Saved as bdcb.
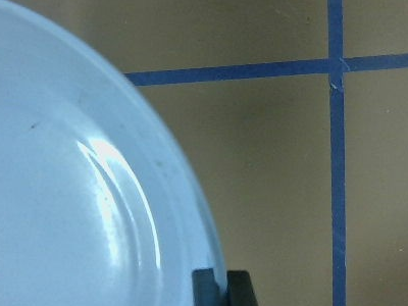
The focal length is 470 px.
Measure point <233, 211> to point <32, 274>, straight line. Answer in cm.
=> Approximately 19.6 cm.
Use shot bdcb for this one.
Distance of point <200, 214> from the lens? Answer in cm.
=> Point <200, 214> sits about 15.9 cm away.
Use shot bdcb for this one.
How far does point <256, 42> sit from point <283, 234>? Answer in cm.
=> About 14.4 cm apart.
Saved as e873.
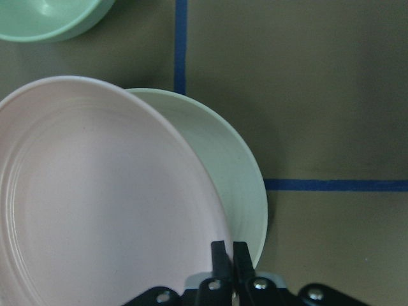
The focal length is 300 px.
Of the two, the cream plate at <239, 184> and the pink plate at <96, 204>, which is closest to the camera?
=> It looks like the pink plate is nearer.
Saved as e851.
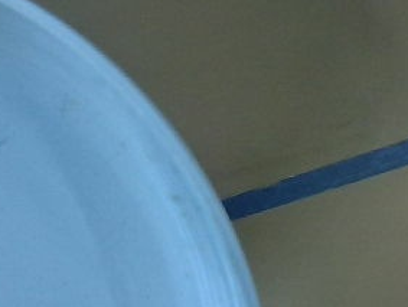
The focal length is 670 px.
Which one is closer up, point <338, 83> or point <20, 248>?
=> Pretty sure it's point <20, 248>.
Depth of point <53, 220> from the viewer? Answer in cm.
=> 17.8 cm from the camera.
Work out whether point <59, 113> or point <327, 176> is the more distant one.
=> Probably point <327, 176>.
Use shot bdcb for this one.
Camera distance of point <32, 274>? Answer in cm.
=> It's 18.7 cm away.
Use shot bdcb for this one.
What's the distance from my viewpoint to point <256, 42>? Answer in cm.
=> Its depth is about 33.2 cm.
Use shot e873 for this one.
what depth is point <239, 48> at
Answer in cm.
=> That's 24.4 cm.
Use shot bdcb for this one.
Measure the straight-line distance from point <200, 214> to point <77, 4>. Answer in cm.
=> roughly 23.1 cm
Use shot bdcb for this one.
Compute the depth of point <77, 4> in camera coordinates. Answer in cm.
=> Somewhere near 33.1 cm.
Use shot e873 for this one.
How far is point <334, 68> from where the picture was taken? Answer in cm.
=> Maybe 24.2 cm.
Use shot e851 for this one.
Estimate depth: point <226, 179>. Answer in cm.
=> It's 26.8 cm away.
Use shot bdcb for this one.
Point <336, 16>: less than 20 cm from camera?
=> no
